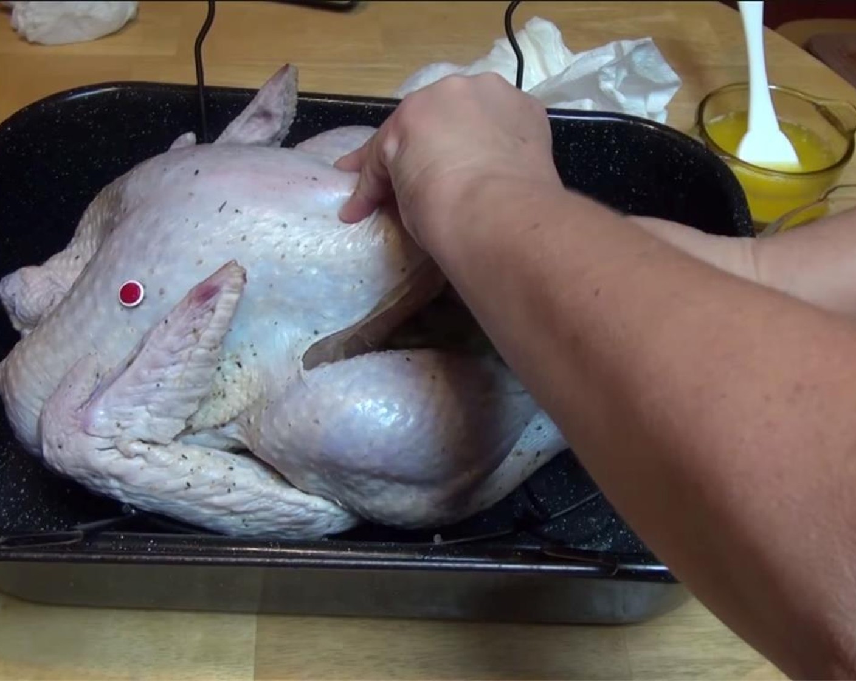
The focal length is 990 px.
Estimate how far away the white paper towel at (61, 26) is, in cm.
115.1
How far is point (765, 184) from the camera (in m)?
1.018
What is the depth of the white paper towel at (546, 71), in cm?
106.2
